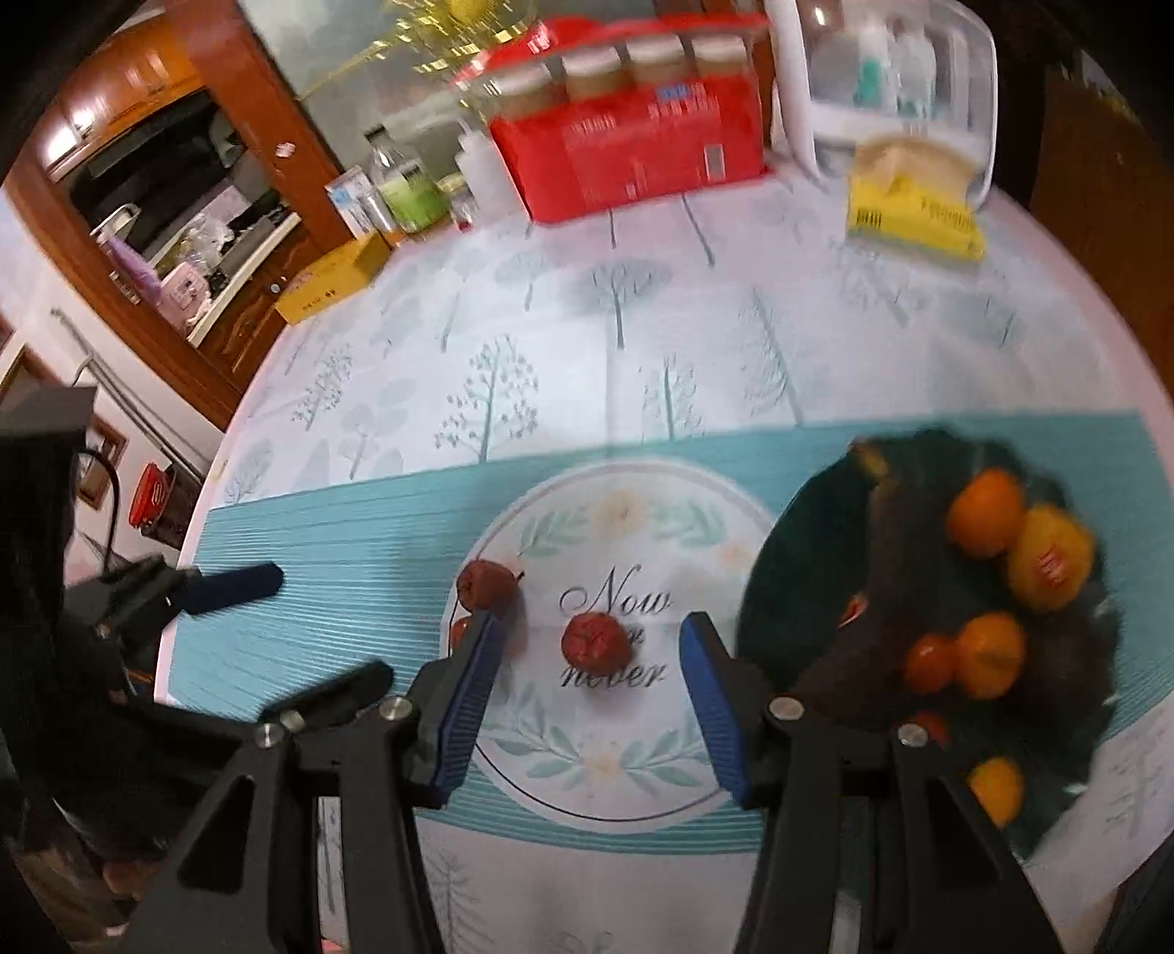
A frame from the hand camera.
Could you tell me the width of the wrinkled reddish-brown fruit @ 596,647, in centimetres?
roughly 3.1 centimetres
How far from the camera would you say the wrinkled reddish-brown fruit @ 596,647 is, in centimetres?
roughly 19.1 centimetres
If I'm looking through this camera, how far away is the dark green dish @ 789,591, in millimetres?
roughly 182 millimetres
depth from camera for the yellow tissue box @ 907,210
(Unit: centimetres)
roughly 24.2 centimetres
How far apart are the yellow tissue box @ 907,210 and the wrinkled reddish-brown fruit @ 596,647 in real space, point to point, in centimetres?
roughly 40.9 centimetres
